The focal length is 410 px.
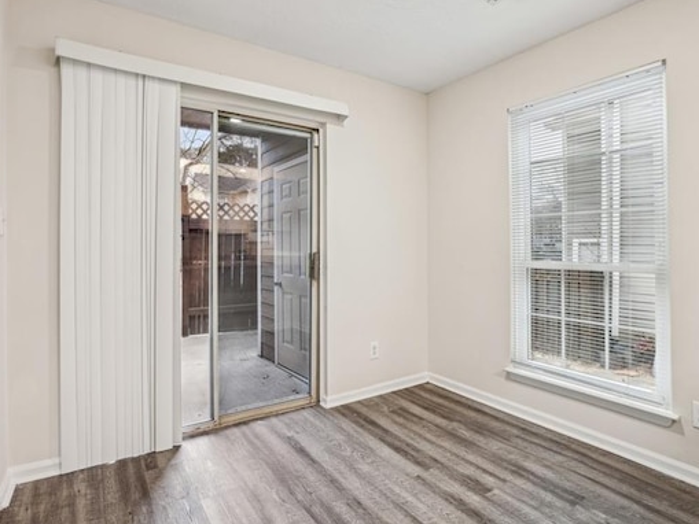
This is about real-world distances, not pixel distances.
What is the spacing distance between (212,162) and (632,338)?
2.76m

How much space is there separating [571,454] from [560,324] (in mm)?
791

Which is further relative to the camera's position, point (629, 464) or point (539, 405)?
point (539, 405)

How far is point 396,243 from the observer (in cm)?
351

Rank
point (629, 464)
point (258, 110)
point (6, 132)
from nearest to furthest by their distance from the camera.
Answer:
point (6, 132) → point (629, 464) → point (258, 110)

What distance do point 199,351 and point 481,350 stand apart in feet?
6.84

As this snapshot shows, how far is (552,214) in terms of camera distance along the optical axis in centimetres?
279

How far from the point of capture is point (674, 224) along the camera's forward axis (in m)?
2.22

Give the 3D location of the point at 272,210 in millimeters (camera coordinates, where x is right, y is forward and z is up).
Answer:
(-583, 3088, 389)

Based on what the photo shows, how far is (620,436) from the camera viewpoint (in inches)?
96.7

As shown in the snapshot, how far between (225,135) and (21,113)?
3.68 feet

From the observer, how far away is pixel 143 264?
2.32 meters

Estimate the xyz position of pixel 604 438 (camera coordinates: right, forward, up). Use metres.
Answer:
(1.52, 2.52, -1.05)

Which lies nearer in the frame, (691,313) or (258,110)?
(691,313)

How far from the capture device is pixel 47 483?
204 centimetres

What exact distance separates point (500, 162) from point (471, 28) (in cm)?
94

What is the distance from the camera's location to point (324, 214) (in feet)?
10.3

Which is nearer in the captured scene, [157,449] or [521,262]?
[157,449]

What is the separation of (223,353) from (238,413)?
1.43ft

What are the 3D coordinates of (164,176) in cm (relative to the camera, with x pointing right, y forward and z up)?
(-109, 237, 50)

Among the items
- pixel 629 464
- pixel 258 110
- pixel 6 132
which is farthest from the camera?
pixel 258 110

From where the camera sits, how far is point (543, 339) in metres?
2.89

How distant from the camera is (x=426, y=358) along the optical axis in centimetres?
372
